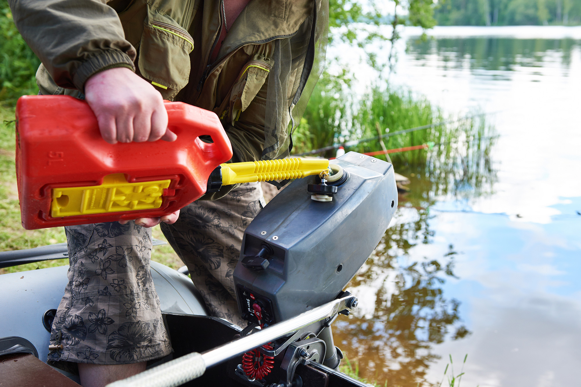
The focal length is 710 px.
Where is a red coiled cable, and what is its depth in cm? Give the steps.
Location: (255, 356)
Endpoints: (257, 378), (259, 305)
Span in pixels = sqrt((259 - 257)^2 + (378 - 305)^2) = 73 px
Real span ≈ 11.2 cm
Depth = focal length * real span / span in pixels = 710 * 11.2 / 73 = 108.9 cm
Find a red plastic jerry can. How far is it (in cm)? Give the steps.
Location: (108, 168)
Endpoints: (16, 167), (230, 156)
Span in pixels = sqrt((230 - 16)^2 + (167 - 156)^2) = 214 px
Real span ≈ 27.0 cm
Depth = focal length * real span / span in pixels = 710 * 27.0 / 214 = 89.6 cm
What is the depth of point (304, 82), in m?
1.27
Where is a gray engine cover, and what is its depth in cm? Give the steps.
Location: (315, 240)
Endpoints: (241, 311), (392, 165)
Span in pixels = sqrt((392 - 241)^2 + (311 - 165)^2) = 210 px
Real span ≈ 32.3 cm
Depth = focal length * real span / span in pixels = 710 * 32.3 / 210 = 109.2 cm
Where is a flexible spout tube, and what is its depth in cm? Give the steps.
Location: (271, 169)
Endpoints: (222, 174), (328, 165)
Span in pixels = sqrt((328 - 222)^2 + (174 - 165)^2) = 106 px
Real span ≈ 15.7 cm
Depth = focal length * real span / span in pixels = 710 * 15.7 / 106 = 105.2 cm
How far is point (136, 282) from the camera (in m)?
1.12
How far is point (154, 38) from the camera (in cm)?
104.5
